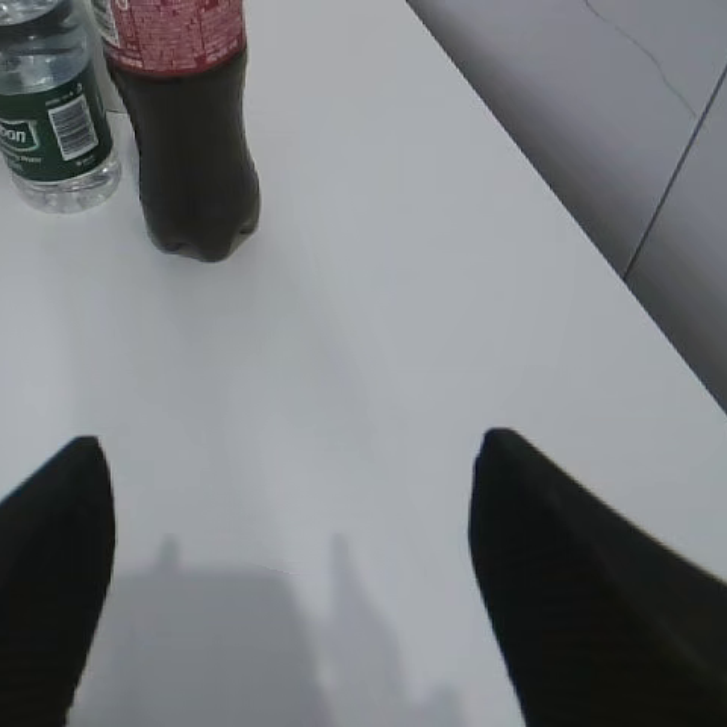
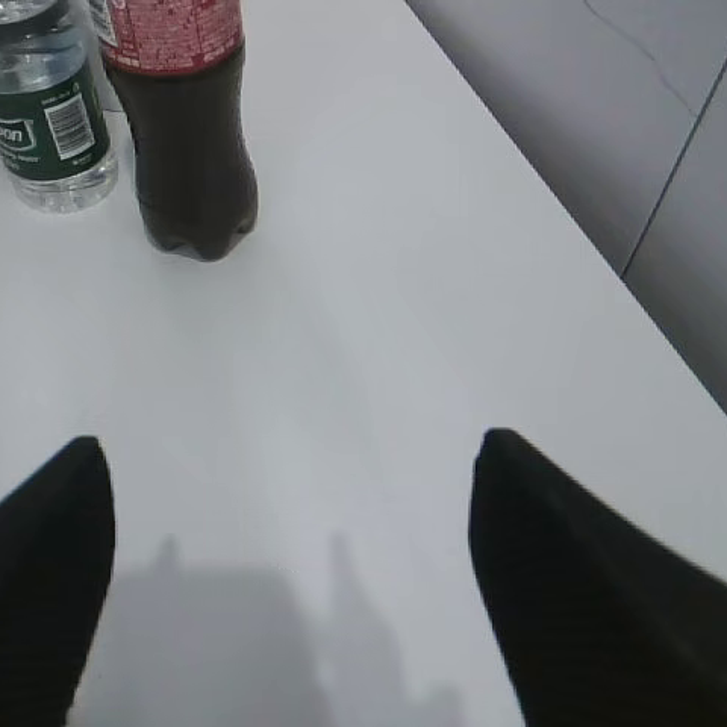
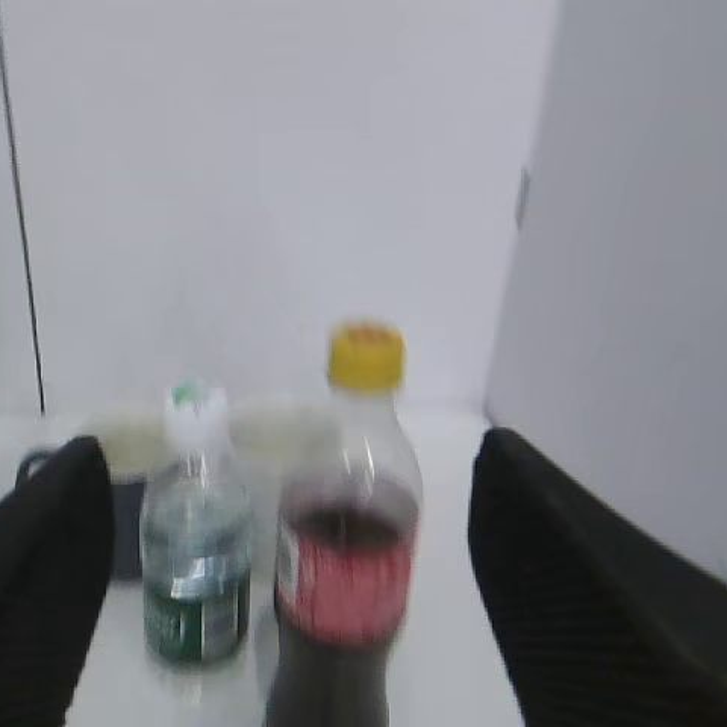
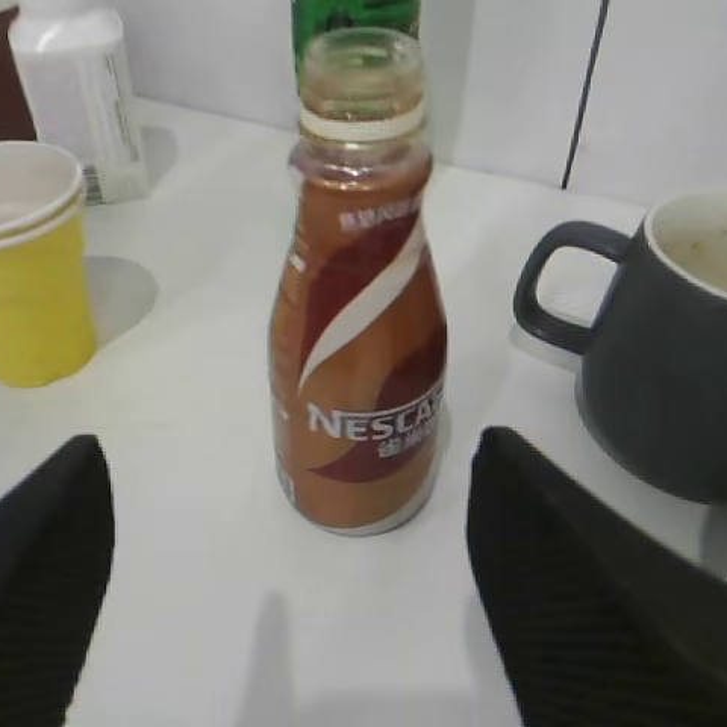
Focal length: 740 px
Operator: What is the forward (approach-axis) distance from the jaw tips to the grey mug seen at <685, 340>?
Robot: About 86 millimetres.
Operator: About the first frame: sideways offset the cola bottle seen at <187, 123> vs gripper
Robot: Left by 41 millimetres.
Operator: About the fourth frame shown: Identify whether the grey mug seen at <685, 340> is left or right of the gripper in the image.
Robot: Right.
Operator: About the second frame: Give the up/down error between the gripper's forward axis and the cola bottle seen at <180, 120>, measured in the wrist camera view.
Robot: Up by 27 millimetres.
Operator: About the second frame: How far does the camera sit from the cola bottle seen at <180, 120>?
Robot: About 305 millimetres.
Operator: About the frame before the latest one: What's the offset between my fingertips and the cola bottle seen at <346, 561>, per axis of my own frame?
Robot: Right by 22 millimetres, then down by 133 millimetres, then forward by 135 millimetres.
